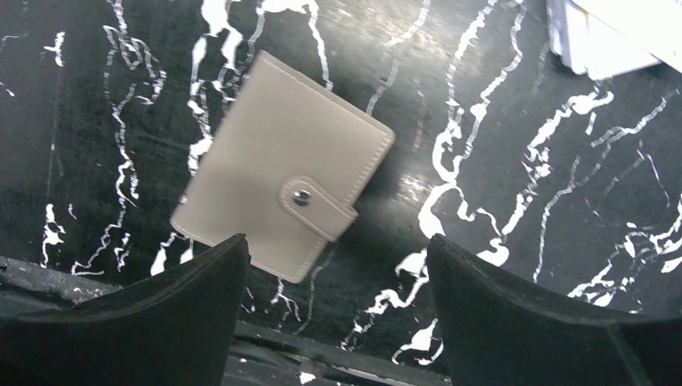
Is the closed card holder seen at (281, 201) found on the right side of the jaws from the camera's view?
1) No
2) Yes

1)

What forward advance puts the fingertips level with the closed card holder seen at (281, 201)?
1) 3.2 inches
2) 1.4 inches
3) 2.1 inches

2)

